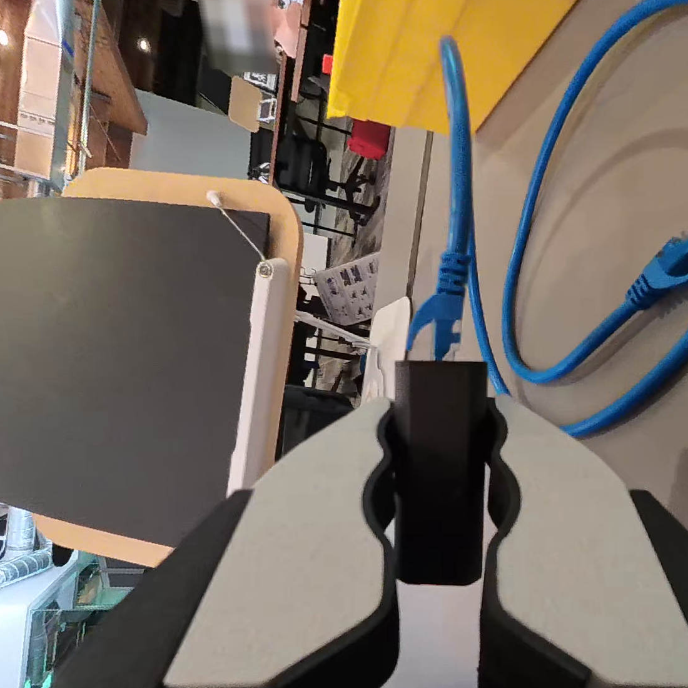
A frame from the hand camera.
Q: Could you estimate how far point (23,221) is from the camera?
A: About 577 millimeters from the camera.
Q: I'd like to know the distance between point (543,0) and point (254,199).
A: About 264 millimeters apart.
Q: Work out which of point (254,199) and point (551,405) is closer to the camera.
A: Point (551,405) sits closer.
